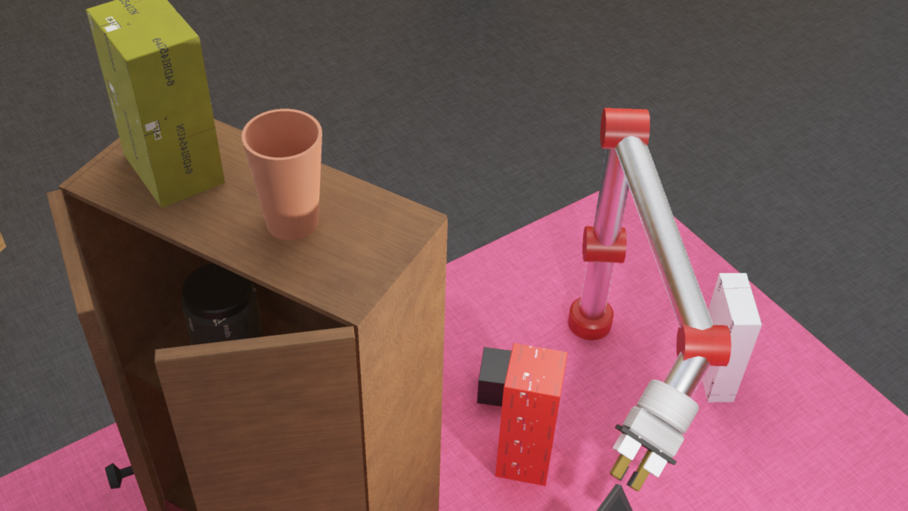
1. Exceeds 10 centimeters in width: the box at pixel (529, 413)? Return a boolean.
false
2. How far does the camera sit from the box at pixel (529, 413)?
roughly 134 centimeters
